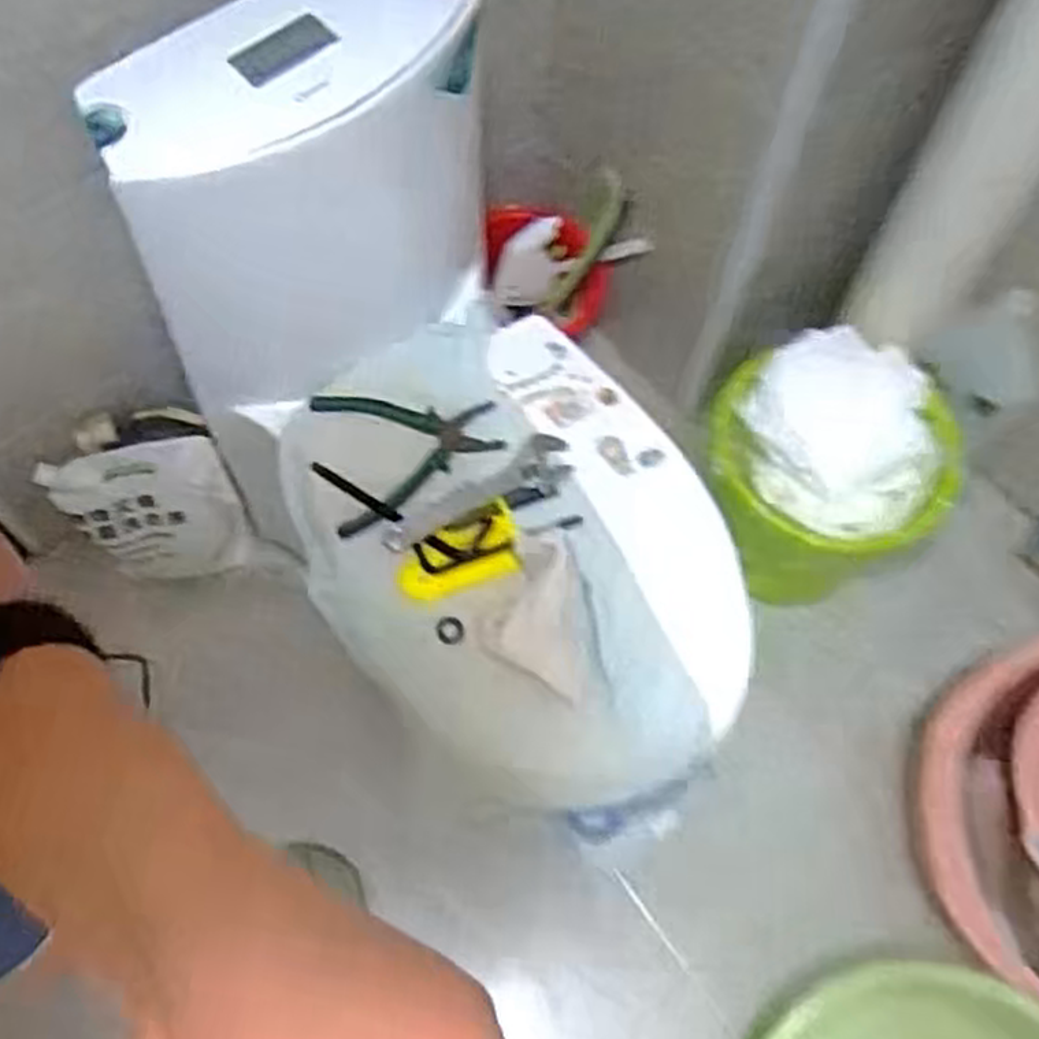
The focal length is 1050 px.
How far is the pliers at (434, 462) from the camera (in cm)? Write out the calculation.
Edges: (310, 403), (495, 403)
Physical size across the line of sight ≈ 17.7 cm
Size in the image = 495 - 310 = 185 px
Distance from the camera = focal length · physical size / size in the image = 1050 · 17.7 / 185 = 100.5 cm
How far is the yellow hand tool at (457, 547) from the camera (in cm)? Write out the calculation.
Edges: (396, 586), (517, 530)
Physical size across the line of sight ≈ 12.0 cm
Size in the image = √((517 - 396)² + (586 - 530)²) = 133 px
Distance from the camera = focal length · physical size / size in the image = 1050 · 12.0 / 133 = 94.7 cm
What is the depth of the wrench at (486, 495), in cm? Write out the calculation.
Edges: (390, 550), (568, 447)
Physical size across the line of sight ≈ 18.9 cm
Size in the image = √((568 - 390)² + (550 - 447)²) = 206 px
Distance from the camera = focal length · physical size / size in the image = 1050 · 18.9 / 206 = 96.3 cm
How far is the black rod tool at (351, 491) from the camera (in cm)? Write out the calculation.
Edges: (310, 469), (401, 522)
Physical size across the line of sight ≈ 9.6 cm
Size in the image = √((401 - 310)² + (522 - 469)²) = 105 px
Distance from the camera = focal length · physical size / size in the image = 1050 · 9.6 / 105 = 96.0 cm
